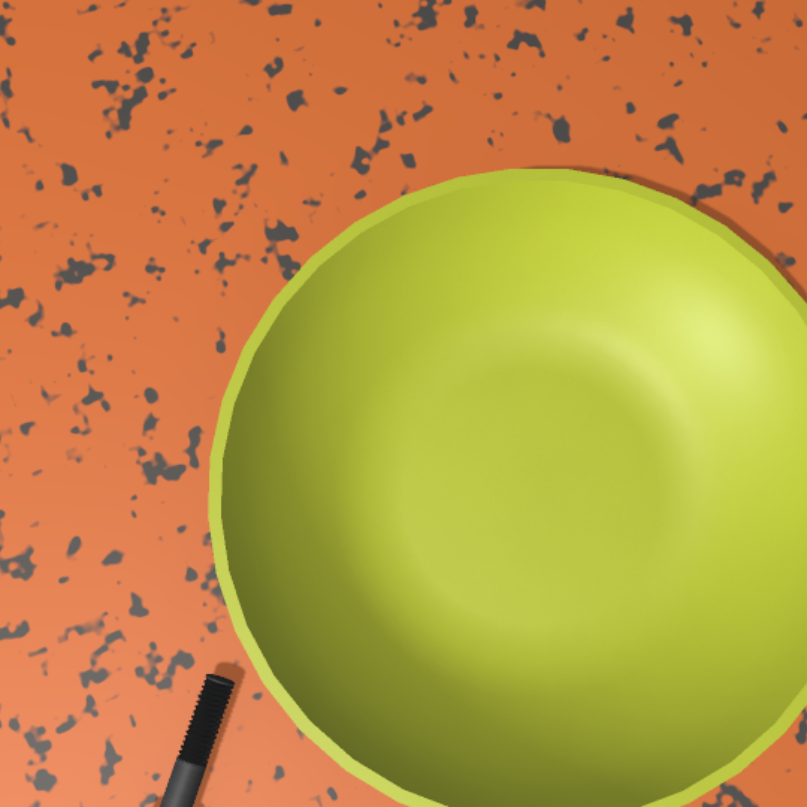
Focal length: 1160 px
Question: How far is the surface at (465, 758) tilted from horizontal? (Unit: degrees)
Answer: 47

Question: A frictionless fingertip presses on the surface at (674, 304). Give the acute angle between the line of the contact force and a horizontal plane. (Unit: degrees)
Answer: 49

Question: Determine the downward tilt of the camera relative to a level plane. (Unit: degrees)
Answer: 82

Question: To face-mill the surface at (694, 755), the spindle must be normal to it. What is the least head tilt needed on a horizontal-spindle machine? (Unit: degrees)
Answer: 34

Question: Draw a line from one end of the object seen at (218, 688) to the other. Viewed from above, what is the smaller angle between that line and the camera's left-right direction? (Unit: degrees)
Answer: 71

